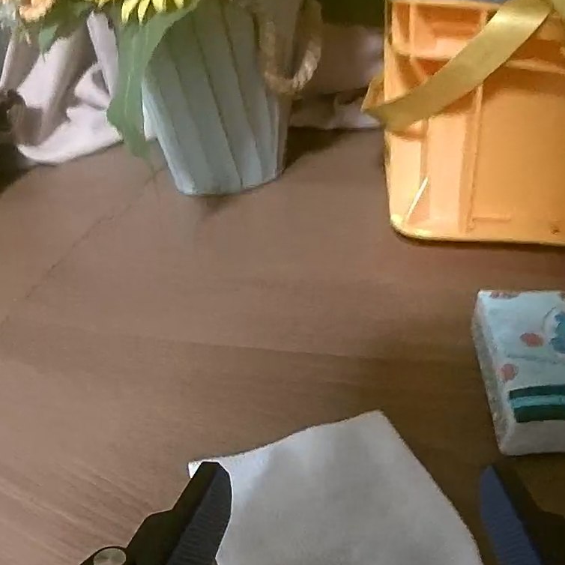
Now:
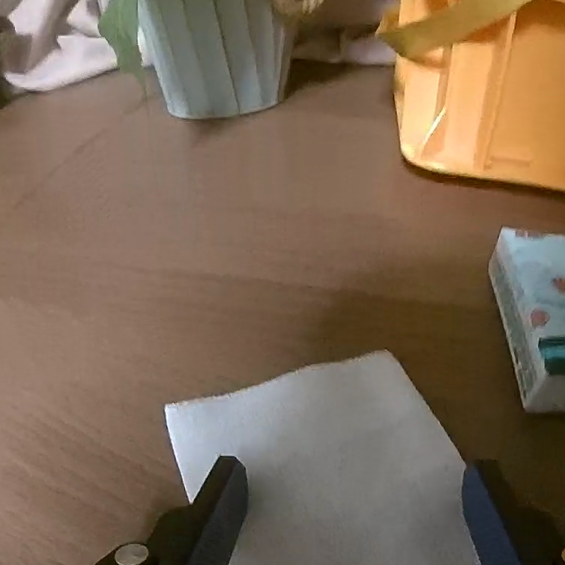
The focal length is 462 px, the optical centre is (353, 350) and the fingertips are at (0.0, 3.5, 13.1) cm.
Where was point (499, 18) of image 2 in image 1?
[467, 91]
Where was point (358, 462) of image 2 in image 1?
[352, 506]
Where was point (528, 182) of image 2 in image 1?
[509, 239]
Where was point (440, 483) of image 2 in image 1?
[425, 519]
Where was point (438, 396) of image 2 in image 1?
[424, 446]
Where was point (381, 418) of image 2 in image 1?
[373, 468]
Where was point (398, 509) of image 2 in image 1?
[387, 542]
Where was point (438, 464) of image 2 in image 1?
[424, 503]
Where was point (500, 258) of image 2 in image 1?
[479, 318]
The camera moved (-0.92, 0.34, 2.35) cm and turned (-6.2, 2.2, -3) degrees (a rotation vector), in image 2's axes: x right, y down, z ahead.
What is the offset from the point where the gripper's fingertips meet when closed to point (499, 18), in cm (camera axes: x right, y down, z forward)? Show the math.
In image 1: (467, 91)
Lens distortion: too large to triangulate
Depth ≈ 15.8 cm
Right of the camera ≈ 6.4 cm
Down from the camera ≈ -14.7 cm
Offset = (right, down, depth) - fingertips = (6.4, -14.7, 15.8) - (0.0, 3.5, 13.1) = (6.4, -18.2, 2.7) cm
Would closing now pinch that exact spot? no
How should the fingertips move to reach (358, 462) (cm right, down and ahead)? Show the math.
In image 1: (352, 506)
Lens distortion: small
Corrected for the turn = (352, 506) rotated by (6.2, -2.2, 3) degrees = (328, 452)
Disparity in x = 328 - 358 = -30 px
Pixels from centre = 328 - 353 = -25 px
Depth = (focal length * move right - pixels from centre * move ahead) / disparity = (462 * (-0.92) - (-25) * 2.35) / (-30) = (-425.04 - (-58.75)) / (-30) = -366.29 / (-30) = 12.2 cm
Right of the camera = (x - centre x) * depth / focal length = (358 - 353) * 12.2 / 462 = 0.1 cm
Down from the camera = (y - centre y) * depth / focal length = (462 - 350) * 12.2 / 462 = 3.0 cm
Offset = (right, down, depth) - fingertips = (0.1, 3.0, 12.2) - (0.0, 3.5, 13.1) = (0.1, -0.5, -0.9) cm
Would closing now pinch that exact spot? yes
